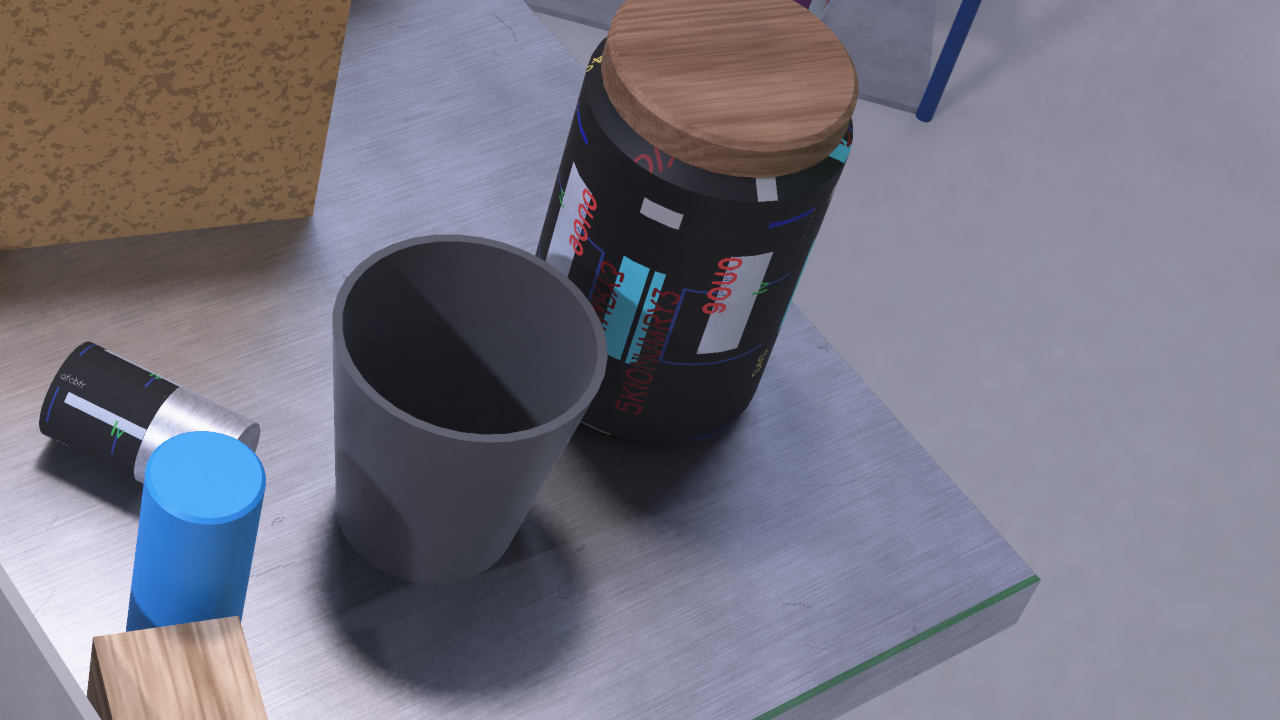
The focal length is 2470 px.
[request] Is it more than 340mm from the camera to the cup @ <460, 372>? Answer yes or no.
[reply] Yes.
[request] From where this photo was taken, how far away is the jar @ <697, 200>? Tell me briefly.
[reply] 757mm.
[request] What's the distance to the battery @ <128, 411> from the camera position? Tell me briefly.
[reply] Somewhere near 768mm.
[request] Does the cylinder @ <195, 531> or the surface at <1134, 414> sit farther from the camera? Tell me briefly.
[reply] That would be the surface at <1134, 414>.
